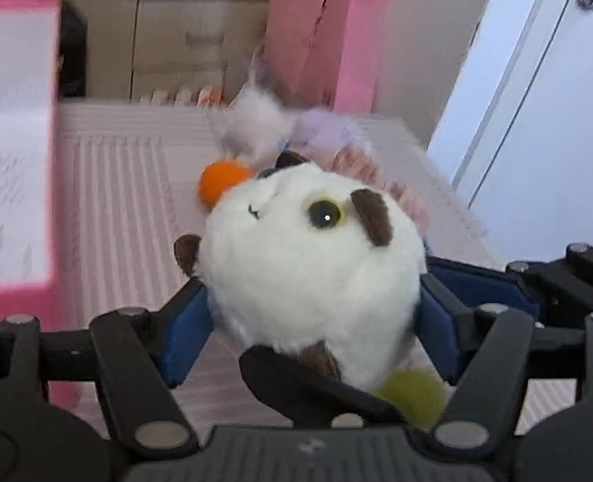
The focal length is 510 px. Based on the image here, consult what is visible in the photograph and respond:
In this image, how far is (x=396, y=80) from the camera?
32.01 inches

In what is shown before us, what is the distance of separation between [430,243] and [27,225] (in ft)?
1.03

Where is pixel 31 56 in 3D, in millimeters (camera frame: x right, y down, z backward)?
(-217, -141, -354)

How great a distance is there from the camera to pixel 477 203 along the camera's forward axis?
90.2 centimetres

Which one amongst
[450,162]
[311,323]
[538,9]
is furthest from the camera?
[450,162]

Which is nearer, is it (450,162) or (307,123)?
(307,123)

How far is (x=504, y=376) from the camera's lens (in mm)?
80

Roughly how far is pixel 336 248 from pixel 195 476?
88mm

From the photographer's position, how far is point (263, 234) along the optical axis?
140 mm

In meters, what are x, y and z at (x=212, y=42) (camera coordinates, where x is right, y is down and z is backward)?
(-0.211, -0.487, -1.189)

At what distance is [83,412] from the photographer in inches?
9.64

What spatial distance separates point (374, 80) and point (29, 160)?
2.117 ft

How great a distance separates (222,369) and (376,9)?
2.237 feet

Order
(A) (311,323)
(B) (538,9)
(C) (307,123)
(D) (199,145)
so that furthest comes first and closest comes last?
1. (B) (538,9)
2. (D) (199,145)
3. (C) (307,123)
4. (A) (311,323)

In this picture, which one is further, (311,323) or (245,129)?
(245,129)

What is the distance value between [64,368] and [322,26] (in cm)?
86.7

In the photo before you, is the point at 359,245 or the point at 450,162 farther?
the point at 450,162

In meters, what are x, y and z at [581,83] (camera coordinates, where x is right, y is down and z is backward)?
(0.496, -0.259, -0.759)

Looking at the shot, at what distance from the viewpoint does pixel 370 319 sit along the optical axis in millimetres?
135

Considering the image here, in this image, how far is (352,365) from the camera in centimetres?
13.8

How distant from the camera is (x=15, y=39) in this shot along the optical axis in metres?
0.34

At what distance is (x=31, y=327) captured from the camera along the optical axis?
0.287 ft

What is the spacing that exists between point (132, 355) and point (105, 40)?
1149 millimetres
